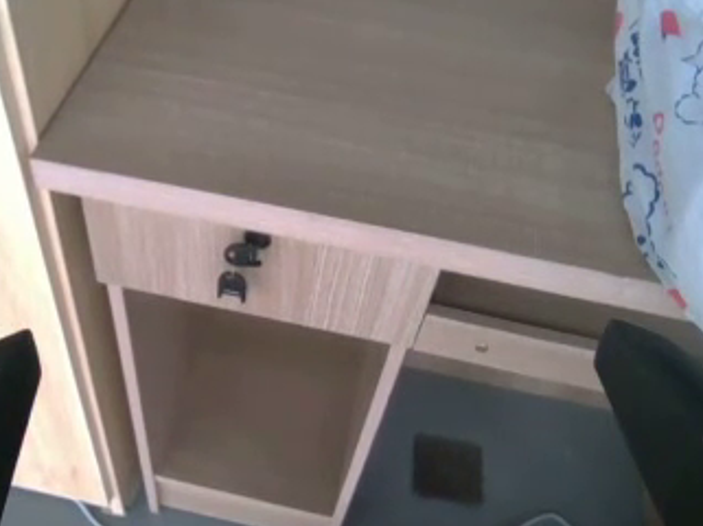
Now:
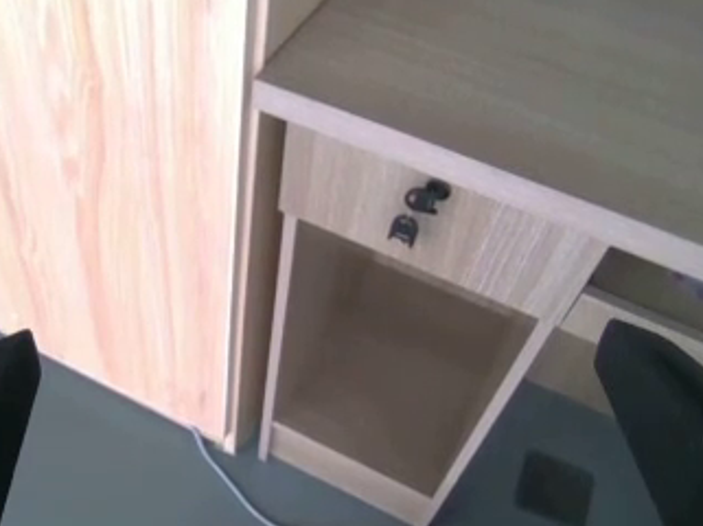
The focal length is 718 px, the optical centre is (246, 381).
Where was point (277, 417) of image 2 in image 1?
[158, 472]
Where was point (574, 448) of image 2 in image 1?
[458, 423]
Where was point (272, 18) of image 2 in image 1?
[31, 88]
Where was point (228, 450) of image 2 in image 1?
[117, 512]
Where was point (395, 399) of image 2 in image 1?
[274, 422]
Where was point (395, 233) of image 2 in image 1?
[224, 290]
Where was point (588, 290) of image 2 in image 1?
[430, 310]
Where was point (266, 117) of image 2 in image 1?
[56, 194]
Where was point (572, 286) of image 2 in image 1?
[415, 310]
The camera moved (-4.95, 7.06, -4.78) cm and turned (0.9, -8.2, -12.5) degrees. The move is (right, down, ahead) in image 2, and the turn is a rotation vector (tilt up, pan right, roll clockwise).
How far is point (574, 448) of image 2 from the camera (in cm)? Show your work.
Same point in image 1: (458, 423)
Lens distortion: small
With the camera's turn undone = (458, 423) rotated by (-0.9, 8.2, 12.5) degrees = (559, 496)
Disparity in y = 496 - 448 = 48 px
Pixels from centre = 496 - 381 = 115 px
Depth = (focal length * move down - pixels from centre * move ahead) / disparity = (718 * 7.06 - 115 * (-4.78)) / 48 = (5069.08 - (-549.7)) / 48 = 5618.78 / 48 = 117.1 cm
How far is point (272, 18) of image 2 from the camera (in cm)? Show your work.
Same point in image 1: (31, 88)
Lens distortion: small
With the camera's turn undone = (31, 88) rotated by (-0.9, 8.2, 12.5) degrees = (204, 81)
Disparity in x = 204 - 272 = -68 px
Pixels from centre = 204 - 246 = -42 px
Depth = (focal length * move right - pixels from centre * move ahead) / disparity = (718 * (-4.95) - (-42) * (-4.78)) / (-68) = (-3554.1 - 200.76) / (-68) = -3754.86 / (-68) = 55.2 cm
